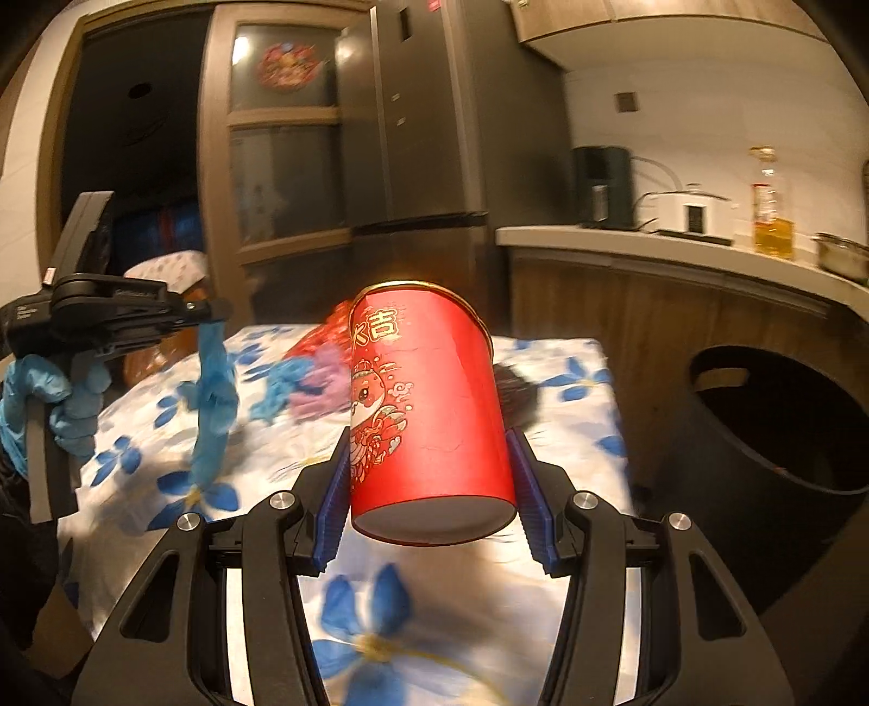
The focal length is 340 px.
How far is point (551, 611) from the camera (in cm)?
13.5
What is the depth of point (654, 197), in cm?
78.6
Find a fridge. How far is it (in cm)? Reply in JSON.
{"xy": [457, 133], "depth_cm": 76.9}
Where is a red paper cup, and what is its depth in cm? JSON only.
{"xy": [429, 464], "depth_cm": 8.6}
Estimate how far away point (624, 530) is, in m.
0.061
